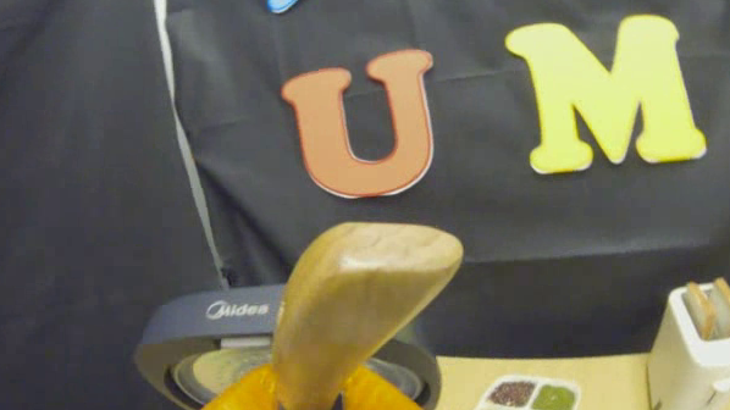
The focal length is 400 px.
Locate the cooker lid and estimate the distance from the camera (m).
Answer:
[220, 326], 0.186 m

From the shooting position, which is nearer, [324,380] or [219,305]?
[324,380]

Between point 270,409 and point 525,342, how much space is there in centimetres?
78.1

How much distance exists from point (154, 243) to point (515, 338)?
843mm

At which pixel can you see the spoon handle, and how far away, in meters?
[359,308], 0.082 meters

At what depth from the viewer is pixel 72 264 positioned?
2.480ft

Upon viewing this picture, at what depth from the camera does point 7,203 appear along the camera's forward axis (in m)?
0.646

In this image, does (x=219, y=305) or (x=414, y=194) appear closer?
(x=219, y=305)

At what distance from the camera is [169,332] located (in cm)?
19.0

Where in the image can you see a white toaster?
[696, 356]

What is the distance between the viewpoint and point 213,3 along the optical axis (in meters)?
0.779

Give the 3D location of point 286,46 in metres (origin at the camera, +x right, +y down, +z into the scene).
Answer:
(-0.165, -0.402, 0.800)

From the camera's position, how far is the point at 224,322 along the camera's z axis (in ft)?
0.616

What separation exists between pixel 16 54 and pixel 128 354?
951mm

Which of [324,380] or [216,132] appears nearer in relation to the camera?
[324,380]

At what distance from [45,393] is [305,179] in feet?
3.118

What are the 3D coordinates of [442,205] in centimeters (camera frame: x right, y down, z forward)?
(15.4, 0.1, 76.4)

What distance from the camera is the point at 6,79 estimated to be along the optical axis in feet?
2.009

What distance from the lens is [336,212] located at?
2.766ft

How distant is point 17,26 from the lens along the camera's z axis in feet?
1.942
